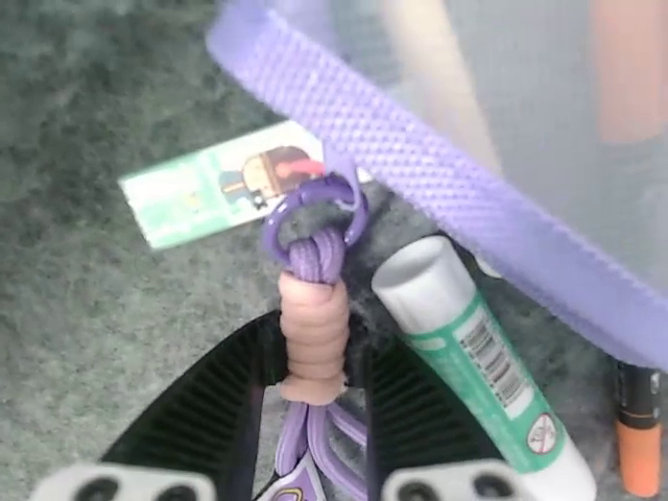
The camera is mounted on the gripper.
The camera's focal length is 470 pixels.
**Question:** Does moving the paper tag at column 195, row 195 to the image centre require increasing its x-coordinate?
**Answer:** yes

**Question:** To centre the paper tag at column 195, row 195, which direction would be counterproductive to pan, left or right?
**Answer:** right

